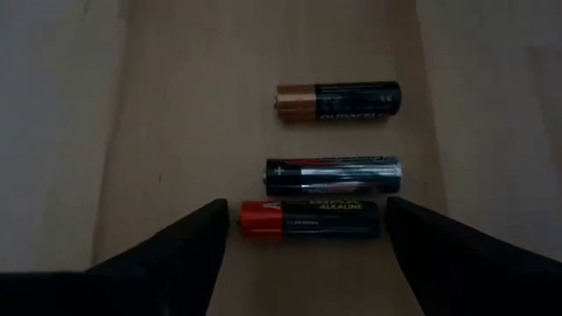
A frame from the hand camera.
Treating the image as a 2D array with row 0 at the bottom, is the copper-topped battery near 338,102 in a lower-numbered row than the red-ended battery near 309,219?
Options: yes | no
no

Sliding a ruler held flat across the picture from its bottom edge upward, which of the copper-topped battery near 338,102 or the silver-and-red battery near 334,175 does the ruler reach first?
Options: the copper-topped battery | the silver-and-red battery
the silver-and-red battery

